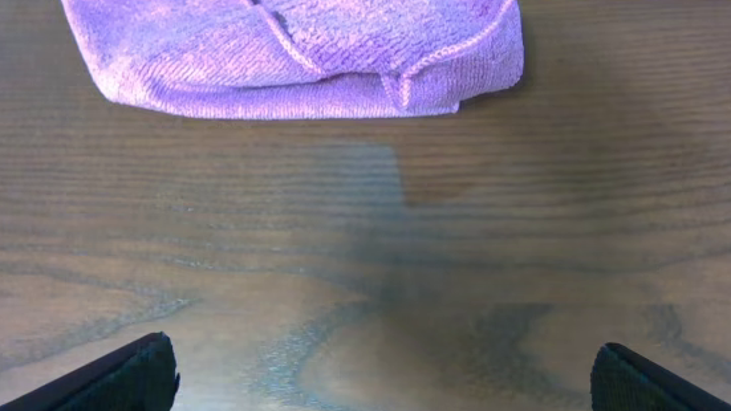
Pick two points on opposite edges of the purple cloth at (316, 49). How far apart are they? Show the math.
Actual span ~ 22.1 cm
Edges: (78, 49), (523, 49)
Apparent span = 523 - 78 = 445 px
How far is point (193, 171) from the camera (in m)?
0.21
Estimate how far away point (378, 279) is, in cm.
19.5
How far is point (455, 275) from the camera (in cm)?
19.5
